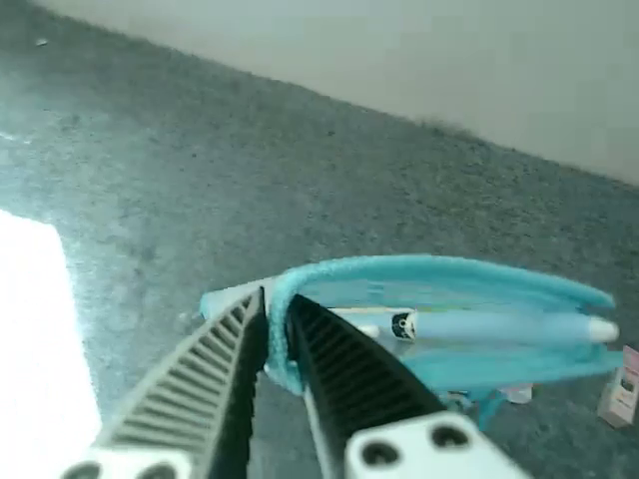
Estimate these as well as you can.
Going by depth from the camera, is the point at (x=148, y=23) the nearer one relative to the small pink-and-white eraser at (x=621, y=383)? No.
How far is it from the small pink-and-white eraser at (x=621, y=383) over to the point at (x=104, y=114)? Roughly 43cm.
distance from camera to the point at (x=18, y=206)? Roughly 31cm.
